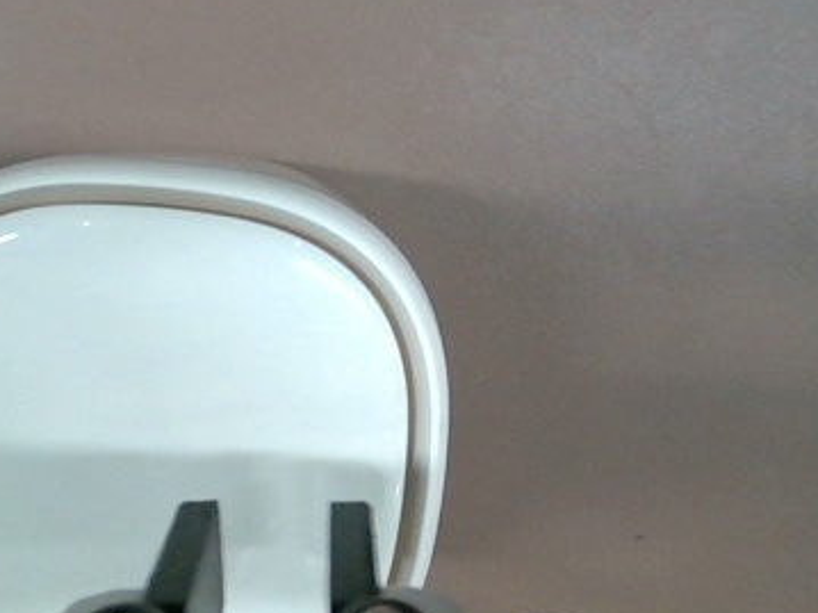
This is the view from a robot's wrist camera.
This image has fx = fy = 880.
What's the straight-line gap from fingertip to the glossy white lid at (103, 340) (millimetres)? A rough figure will do. Reply in plain English. Looks like 55 mm.
